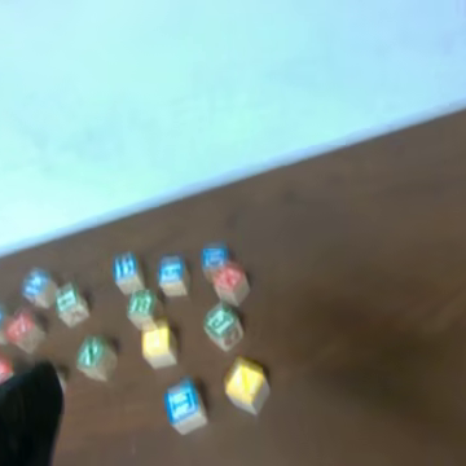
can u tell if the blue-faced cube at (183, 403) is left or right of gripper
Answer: left
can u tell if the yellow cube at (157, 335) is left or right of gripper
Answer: left
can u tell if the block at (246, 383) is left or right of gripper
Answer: left
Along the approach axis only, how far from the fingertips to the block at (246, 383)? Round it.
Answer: 24 centimetres
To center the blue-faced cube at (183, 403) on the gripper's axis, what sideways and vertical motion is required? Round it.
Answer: 7 centimetres to the left, 25 centimetres down
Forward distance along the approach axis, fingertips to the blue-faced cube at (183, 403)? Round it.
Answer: 23 centimetres
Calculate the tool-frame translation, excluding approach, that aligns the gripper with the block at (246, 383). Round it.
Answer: 1 centimetre to the left, 23 centimetres down
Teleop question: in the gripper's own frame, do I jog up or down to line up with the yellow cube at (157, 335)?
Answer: down
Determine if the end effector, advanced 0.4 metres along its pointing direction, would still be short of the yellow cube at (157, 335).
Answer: no
